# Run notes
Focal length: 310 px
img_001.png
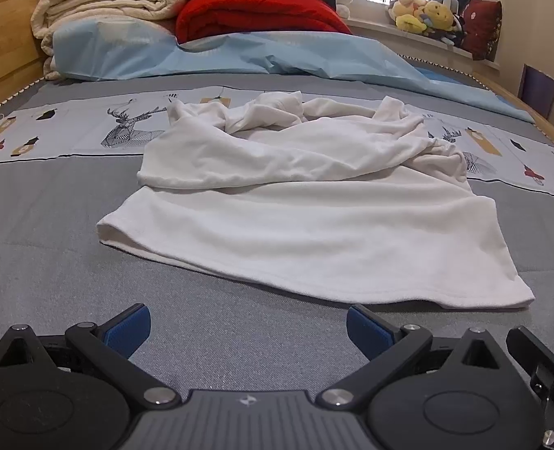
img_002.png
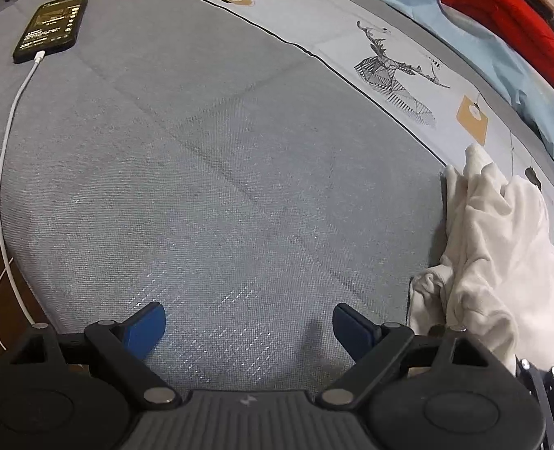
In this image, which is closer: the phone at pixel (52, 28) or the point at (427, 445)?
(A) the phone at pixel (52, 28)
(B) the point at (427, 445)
(B)

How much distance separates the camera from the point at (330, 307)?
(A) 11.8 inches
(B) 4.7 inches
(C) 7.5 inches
(C)

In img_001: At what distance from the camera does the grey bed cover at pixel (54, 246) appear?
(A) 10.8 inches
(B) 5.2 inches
(A)

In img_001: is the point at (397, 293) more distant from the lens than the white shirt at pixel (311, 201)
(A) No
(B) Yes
(A)

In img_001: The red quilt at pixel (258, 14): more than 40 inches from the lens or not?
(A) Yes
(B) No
(B)

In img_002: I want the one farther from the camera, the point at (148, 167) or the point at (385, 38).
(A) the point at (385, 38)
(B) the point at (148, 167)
(A)

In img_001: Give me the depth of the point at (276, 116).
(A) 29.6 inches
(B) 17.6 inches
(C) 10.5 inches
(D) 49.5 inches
(B)

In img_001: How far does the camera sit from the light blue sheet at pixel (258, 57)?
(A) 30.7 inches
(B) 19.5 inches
(A)

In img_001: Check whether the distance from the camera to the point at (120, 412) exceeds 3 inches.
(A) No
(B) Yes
(A)

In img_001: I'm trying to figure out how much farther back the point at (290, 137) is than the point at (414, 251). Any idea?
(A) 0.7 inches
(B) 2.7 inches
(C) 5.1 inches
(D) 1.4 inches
(C)

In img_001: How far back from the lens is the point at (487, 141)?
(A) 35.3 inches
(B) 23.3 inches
(B)

